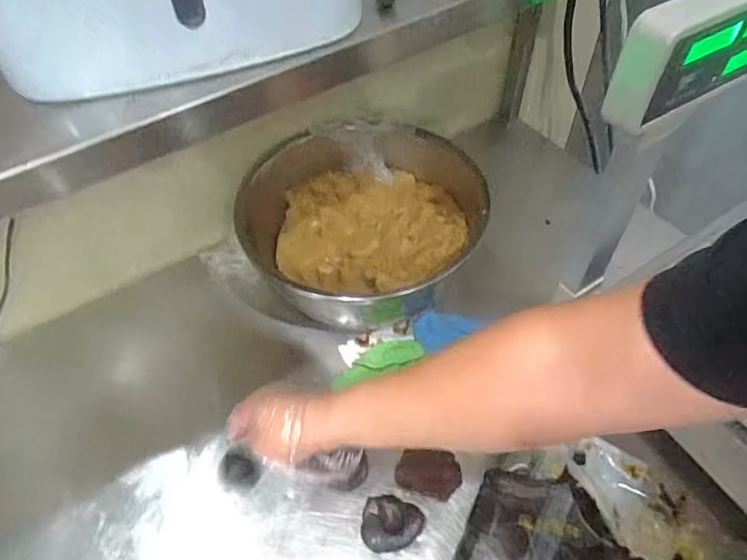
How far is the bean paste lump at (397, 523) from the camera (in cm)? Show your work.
Opposite edges: (360, 524), (425, 523)
Actual size ≈ 7.2 cm
Apparent size = sqrt((425 - 360)^2 + (524 - 523)^2) = 65 px
Focal length ≈ 520 px
Distance from the camera = focal length * actual size / apparent size = 520 * 7.2 / 65 = 57.6 cm
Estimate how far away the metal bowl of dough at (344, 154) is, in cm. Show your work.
Opposite edges: (233, 223), (487, 223)
Actual size ≈ 37.9 cm
Apparent size = 487 - 233 = 254 px
Distance from the camera = focal length * actual size / apparent size = 520 * 37.9 / 254 = 77.6 cm
